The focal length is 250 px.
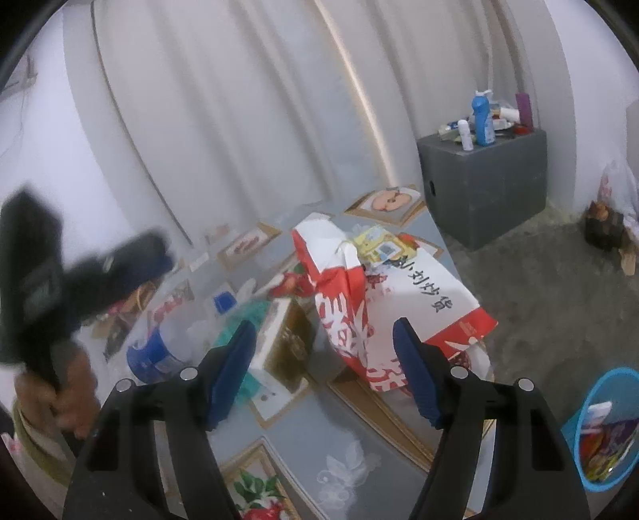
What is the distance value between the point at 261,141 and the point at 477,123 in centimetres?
85.6

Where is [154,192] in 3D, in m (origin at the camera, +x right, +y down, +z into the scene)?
(-0.949, -0.388, 1.078)

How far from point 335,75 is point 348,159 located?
368mm

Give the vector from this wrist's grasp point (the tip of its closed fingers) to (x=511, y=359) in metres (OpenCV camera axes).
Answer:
(0.523, 0.236, 0.370)

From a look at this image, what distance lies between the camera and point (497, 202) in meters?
0.745

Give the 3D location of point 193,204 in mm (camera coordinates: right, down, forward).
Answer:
(-682, -302, 1113)

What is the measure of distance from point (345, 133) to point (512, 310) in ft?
2.961

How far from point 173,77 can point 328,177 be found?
35.70 inches

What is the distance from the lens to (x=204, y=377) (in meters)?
0.074

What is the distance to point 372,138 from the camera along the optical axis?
0.902 m

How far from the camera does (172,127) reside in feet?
2.800

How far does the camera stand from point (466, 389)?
0.206ft

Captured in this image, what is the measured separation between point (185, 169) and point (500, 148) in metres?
1.357

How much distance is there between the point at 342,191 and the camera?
106.2cm

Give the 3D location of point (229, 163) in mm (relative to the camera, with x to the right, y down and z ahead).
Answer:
(-439, -452, 996)

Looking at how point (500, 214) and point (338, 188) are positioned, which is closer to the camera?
point (500, 214)

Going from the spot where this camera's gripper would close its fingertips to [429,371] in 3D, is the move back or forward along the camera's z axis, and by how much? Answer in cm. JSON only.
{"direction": "back", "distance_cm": 5.4}

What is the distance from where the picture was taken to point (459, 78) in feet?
2.394

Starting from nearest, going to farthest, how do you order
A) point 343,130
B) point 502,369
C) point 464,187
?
point 502,369 → point 464,187 → point 343,130

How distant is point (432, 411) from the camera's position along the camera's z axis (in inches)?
2.54

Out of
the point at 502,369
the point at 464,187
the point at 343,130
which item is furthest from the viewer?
the point at 343,130

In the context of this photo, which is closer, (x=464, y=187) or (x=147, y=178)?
(x=464, y=187)

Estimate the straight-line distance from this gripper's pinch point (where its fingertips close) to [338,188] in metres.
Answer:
0.995

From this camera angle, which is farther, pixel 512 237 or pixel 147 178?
pixel 147 178

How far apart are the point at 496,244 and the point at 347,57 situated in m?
0.935

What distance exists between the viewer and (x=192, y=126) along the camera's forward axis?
2.847ft

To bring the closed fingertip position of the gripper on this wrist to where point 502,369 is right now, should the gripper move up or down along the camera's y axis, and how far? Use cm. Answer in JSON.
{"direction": "down", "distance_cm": 25.7}
